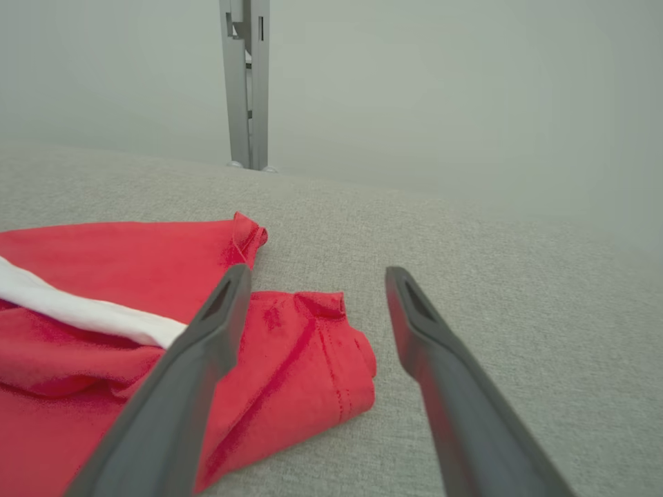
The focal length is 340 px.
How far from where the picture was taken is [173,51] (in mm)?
579

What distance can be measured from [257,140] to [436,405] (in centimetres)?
67.1

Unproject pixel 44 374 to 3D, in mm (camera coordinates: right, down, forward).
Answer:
(-125, 55, 137)

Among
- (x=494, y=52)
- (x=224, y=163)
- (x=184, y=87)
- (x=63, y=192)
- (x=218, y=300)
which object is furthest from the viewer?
(x=224, y=163)

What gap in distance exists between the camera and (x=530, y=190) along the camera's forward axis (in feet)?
2.302

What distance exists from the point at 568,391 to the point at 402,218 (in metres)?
0.189

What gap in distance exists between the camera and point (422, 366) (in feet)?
0.262

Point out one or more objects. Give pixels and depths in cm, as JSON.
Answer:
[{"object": "shorts", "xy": [71, 324], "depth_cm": 15.5}]

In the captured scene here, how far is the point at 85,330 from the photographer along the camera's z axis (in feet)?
0.510

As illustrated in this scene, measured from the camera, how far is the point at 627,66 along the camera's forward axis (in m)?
0.564

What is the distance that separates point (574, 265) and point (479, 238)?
84 millimetres

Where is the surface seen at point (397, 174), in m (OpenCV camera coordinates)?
(0.131, -0.148, 0.696)

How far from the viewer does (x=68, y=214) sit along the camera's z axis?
0.889ft

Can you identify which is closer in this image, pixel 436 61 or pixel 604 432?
pixel 604 432

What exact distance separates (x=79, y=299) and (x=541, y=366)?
10.49 inches

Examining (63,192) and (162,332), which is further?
(63,192)

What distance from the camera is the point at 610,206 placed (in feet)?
2.339

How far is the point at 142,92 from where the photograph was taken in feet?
2.043
